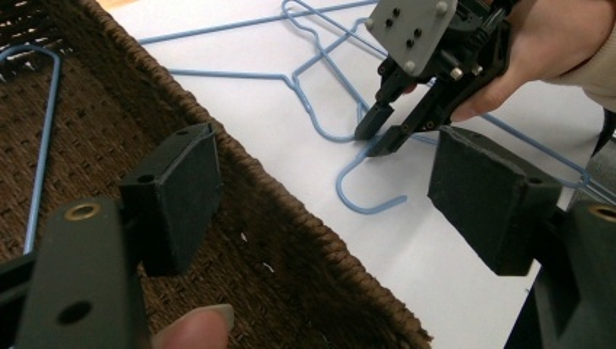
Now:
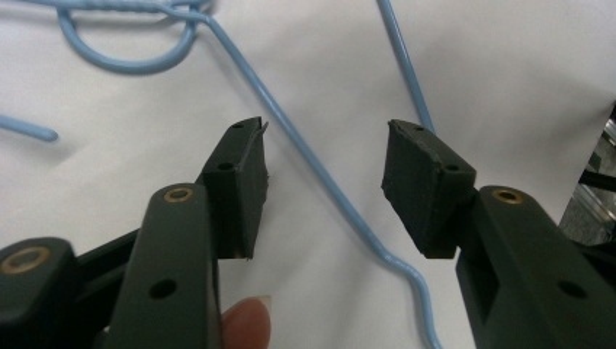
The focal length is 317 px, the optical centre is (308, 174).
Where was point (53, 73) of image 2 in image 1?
[316, 144]
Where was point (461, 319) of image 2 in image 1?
hidden
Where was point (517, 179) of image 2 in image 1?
hidden
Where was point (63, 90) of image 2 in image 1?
[321, 150]
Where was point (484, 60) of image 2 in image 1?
[504, 122]
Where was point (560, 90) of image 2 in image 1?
[556, 134]
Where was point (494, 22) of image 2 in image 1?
[506, 102]
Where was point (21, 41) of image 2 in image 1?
[304, 133]
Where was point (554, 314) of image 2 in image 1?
on the gripper
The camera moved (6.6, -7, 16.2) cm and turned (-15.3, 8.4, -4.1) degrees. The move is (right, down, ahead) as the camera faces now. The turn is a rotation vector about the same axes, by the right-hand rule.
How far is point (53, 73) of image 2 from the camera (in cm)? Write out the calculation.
Same point in image 1: (316, 144)
Lens distortion: small
Without the rotation = (316, 144) rotated by (15.3, -8.4, 4.1) degrees = (274, 53)
Disparity in x = 274 - 53 = 221 px
Pixels from centre = 274 - 308 = -34 px
Depth = (focal length * move right - pixels from centre * move ahead) / disparity = (317 * 6.6 - (-34) * 16.2) / 221 = (2092.2 - (-550.8)) / 221 = 2643 / 221 = 12.0 cm
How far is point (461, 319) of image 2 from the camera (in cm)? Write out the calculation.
Same point in image 1: hidden, so can't triangulate
Depth by eye ≈ 14.3 cm
